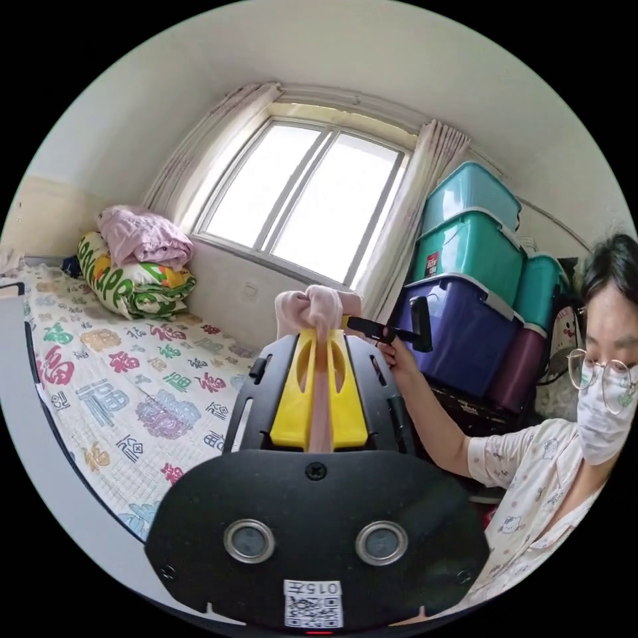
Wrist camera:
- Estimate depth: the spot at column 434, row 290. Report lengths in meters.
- approx. 0.752 meters
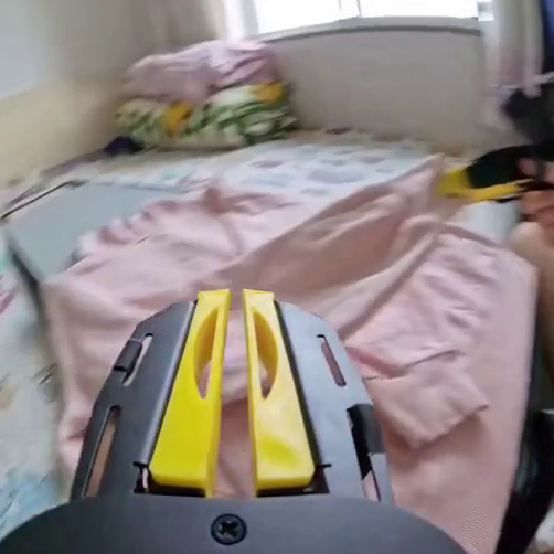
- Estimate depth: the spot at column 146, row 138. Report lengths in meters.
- approx. 1.972 meters
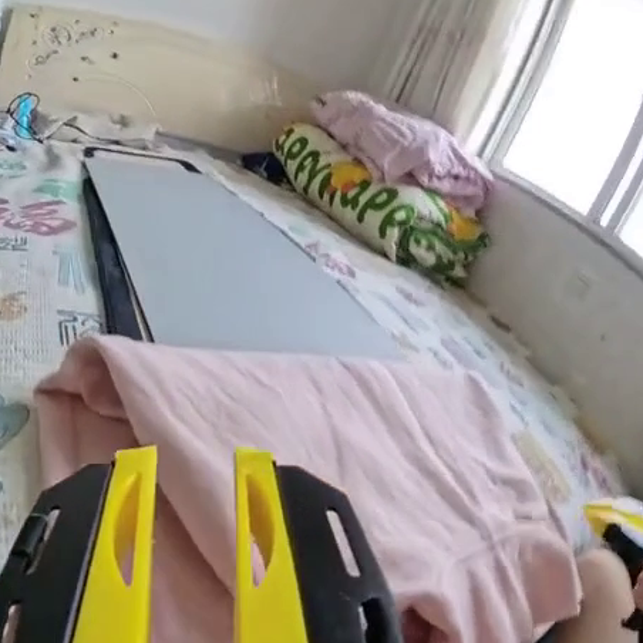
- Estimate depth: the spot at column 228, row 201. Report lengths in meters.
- approx. 1.405 meters
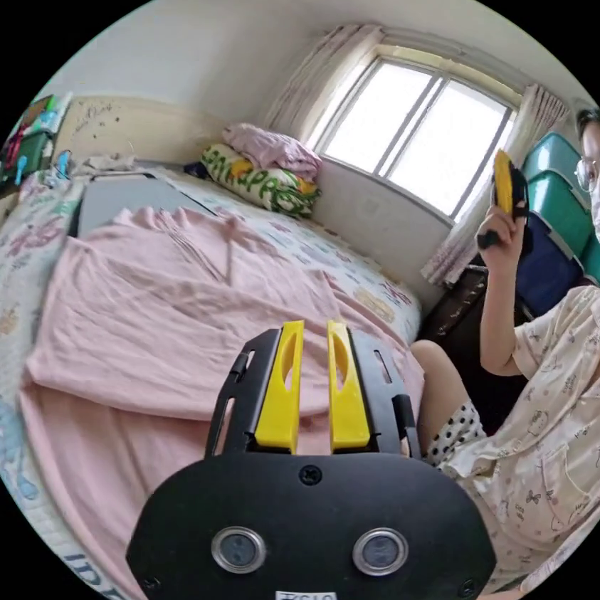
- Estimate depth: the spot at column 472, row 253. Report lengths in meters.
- approx. 1.065 meters
